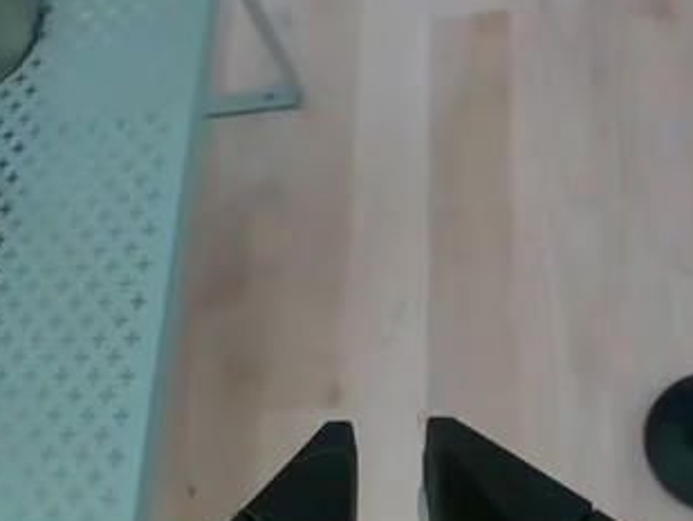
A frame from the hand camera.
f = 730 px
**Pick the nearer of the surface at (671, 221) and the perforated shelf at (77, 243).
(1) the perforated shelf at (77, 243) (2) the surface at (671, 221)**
(1) the perforated shelf at (77, 243)

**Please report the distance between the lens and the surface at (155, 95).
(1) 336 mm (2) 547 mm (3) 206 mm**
(1) 336 mm

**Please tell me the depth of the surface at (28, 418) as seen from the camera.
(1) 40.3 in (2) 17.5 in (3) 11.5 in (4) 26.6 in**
(3) 11.5 in

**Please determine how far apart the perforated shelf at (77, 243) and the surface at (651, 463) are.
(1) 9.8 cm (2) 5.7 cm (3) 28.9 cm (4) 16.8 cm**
(3) 28.9 cm

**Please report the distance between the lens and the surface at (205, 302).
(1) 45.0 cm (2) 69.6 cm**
(1) 45.0 cm

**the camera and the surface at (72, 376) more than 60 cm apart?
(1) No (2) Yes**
(1) No

